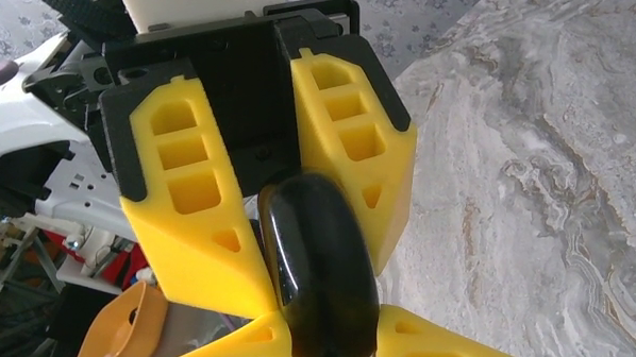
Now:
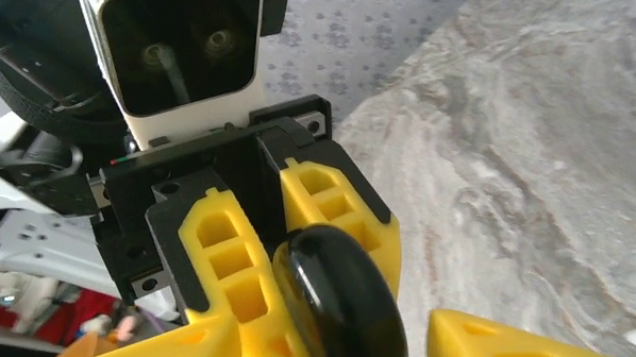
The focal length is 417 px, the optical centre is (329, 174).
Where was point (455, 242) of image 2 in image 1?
[496, 217]
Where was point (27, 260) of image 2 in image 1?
[76, 208]
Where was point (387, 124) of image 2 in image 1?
[434, 89]
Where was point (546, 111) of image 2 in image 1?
[611, 77]
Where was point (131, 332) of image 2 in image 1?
hidden
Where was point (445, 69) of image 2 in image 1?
[500, 30]
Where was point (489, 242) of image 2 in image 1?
[533, 219]
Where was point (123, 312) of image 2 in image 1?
hidden
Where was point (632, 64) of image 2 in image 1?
out of view
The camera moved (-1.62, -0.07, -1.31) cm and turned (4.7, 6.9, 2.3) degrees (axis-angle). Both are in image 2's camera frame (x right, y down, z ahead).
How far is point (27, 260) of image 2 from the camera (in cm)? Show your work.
Same point in image 1: (76, 208)
Lens distortion: small
Without the rotation = (76, 208) rotated by (-4.7, -6.9, -2.3) degrees = (0, 260)
Shift in x = 0 - 27 = -27 px
Pixels from centre = 0 - 329 = -329 px
Depth = (focal length * move right - pixels from centre * move ahead) / shift = (417 * (-1.62) - (-329) * (-1.31)) / (-27) = (-675.54 - 430.99) / (-27) = -1106.53 / (-27) = 41.0 cm
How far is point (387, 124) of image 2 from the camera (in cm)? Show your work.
Same point in image 1: (434, 89)
Lens distortion: small
Without the rotation = (434, 89) rotated by (-4.7, -6.9, -2.3) degrees = (378, 123)
Shift in x = 378 - 387 = -9 px, too small to triangulate
Estimated depth ~ 65.0 cm
